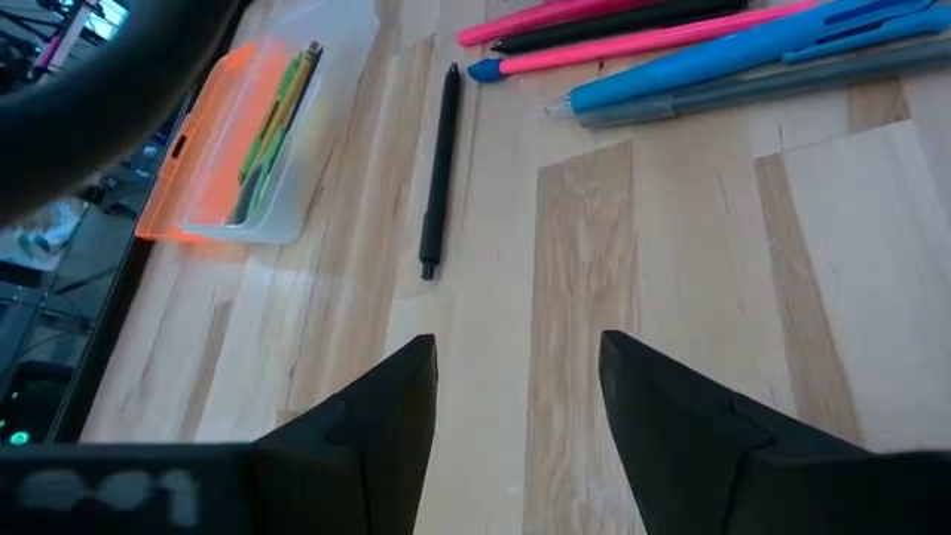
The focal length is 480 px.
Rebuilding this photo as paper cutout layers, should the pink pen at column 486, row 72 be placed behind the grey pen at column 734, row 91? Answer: yes
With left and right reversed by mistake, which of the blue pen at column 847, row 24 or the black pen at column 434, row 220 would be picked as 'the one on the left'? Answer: the blue pen
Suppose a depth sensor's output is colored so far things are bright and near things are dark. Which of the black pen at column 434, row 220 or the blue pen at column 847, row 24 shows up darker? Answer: the blue pen
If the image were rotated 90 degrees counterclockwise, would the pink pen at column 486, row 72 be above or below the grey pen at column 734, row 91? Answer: below
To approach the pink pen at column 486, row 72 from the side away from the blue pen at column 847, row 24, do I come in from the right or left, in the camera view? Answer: left
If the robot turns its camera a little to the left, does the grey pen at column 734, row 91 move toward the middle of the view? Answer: no
